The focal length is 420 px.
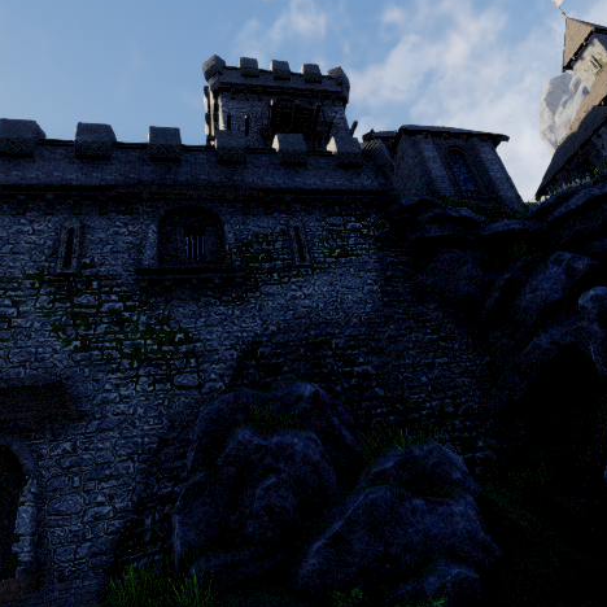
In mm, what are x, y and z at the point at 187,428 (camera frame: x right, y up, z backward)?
(-3800, -4122, -13915)

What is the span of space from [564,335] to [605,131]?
56.9 feet

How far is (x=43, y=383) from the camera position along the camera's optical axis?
14.3 m

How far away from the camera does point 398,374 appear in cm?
1602

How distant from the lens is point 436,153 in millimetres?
23360

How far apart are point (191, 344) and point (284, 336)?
3.52 meters

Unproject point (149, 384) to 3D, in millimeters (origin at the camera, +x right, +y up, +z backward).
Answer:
(-5370, -2842, -14873)

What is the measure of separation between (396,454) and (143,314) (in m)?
10.6

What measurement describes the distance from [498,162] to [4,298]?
2553 centimetres

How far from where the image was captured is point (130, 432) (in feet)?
46.0

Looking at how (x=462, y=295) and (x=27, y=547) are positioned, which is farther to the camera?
(x=462, y=295)

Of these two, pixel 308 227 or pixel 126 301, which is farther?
pixel 308 227

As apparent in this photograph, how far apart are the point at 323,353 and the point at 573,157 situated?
22.7m

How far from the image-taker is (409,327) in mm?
17356

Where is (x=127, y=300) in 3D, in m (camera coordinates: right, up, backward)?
(-6.72, 0.13, -16.27)

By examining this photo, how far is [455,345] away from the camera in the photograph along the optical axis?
1690 centimetres

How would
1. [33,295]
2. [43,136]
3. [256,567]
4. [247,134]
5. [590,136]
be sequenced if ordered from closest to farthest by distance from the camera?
[256,567] → [33,295] → [43,136] → [590,136] → [247,134]

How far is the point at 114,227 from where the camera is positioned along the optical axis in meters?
17.8

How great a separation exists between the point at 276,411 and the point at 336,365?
4194mm

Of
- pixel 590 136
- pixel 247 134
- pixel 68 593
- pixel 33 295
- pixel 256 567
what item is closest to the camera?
pixel 256 567

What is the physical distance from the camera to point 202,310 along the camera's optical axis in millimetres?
16574

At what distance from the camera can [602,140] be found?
24.1 metres
